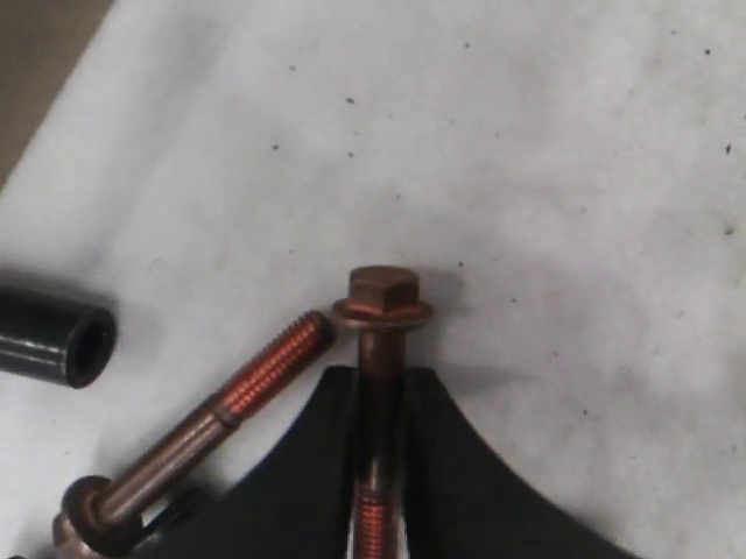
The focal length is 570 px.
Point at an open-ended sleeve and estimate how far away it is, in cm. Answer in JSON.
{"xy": [53, 338], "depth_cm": 12.0}
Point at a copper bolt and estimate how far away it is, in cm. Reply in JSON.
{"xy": [382, 305], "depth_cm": 10.9}
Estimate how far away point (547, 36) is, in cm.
11.6
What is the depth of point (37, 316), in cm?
12.1
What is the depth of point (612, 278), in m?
0.120
